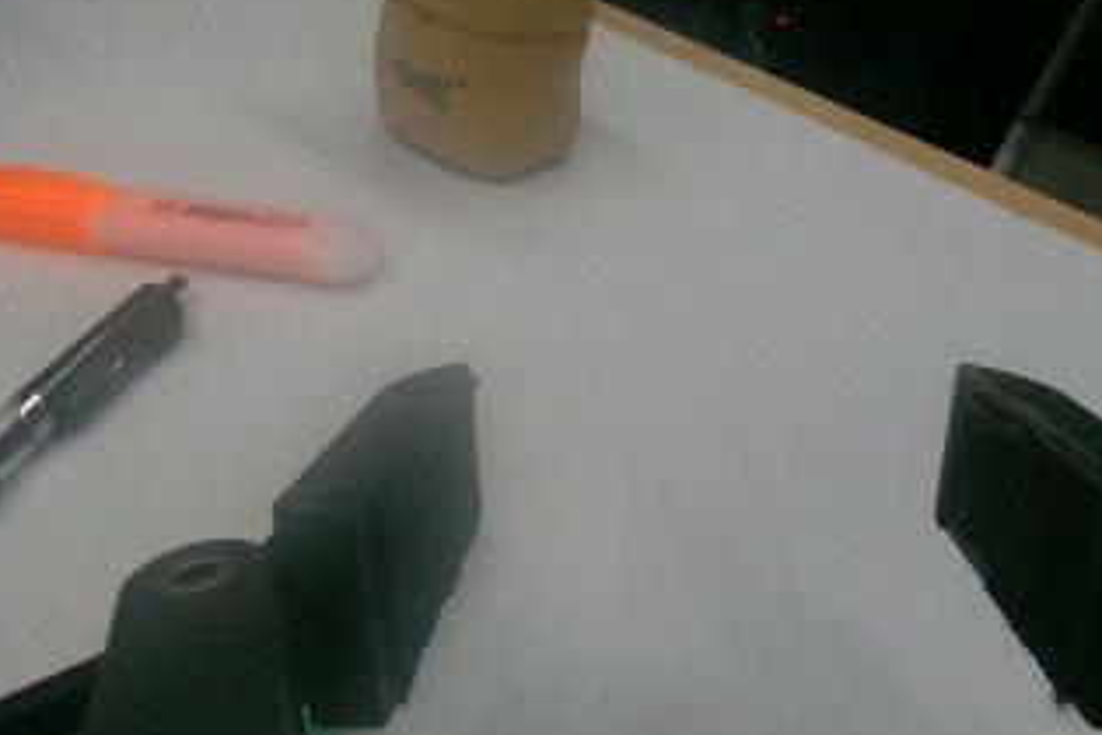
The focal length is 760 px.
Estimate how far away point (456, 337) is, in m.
0.231
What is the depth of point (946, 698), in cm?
17.1
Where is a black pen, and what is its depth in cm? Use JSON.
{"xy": [61, 400], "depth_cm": 17.6}
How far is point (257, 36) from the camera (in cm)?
37.0
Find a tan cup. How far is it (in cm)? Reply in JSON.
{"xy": [484, 36], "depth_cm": 25.8}
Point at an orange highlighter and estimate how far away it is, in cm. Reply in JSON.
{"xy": [29, 204], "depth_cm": 22.0}
